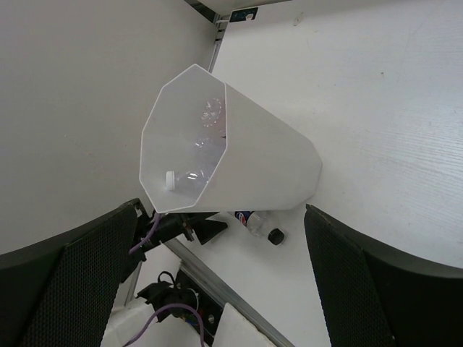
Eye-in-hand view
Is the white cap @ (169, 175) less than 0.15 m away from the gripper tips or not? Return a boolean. False
